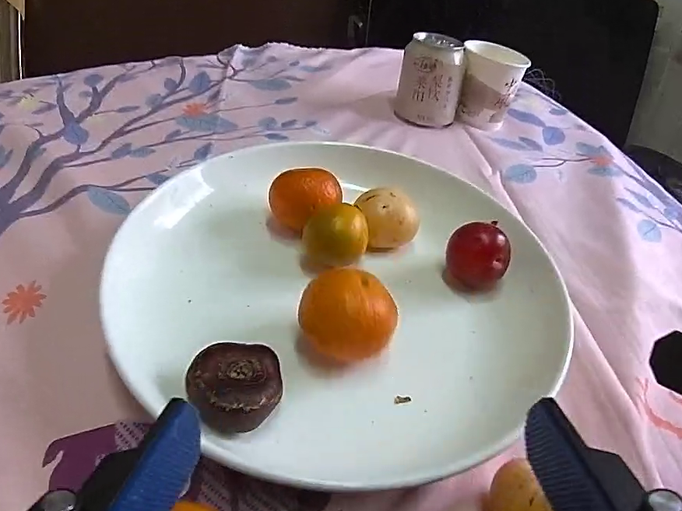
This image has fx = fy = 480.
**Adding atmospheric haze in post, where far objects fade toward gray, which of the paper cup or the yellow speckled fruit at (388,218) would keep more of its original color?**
the yellow speckled fruit

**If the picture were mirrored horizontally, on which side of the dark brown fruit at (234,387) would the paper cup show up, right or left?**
left

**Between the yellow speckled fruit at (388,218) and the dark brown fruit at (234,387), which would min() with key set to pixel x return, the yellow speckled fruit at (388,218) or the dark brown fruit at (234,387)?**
the dark brown fruit

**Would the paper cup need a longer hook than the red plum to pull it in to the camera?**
yes

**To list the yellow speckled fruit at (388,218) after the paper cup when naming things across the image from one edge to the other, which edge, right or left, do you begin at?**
right

